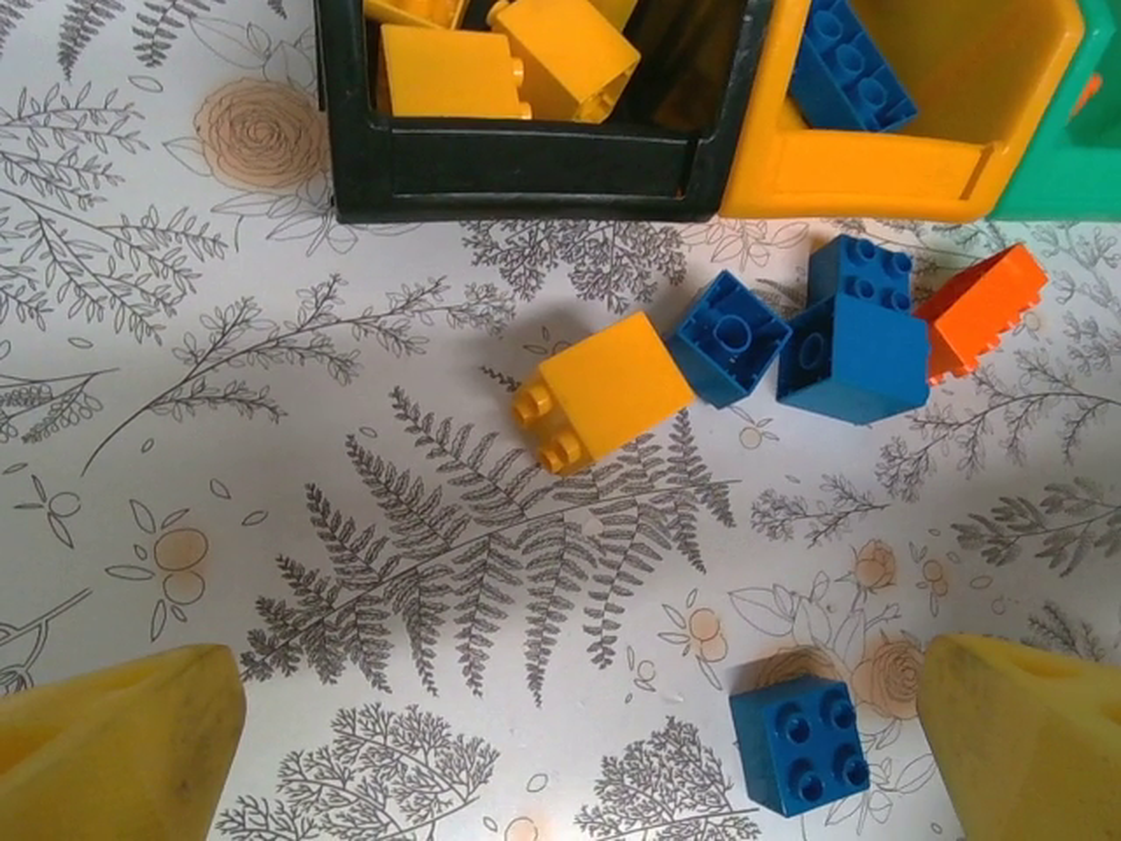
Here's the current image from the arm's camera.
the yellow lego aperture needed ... 3 centimetres
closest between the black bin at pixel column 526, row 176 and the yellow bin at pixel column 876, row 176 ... the black bin
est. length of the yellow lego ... 5 centimetres
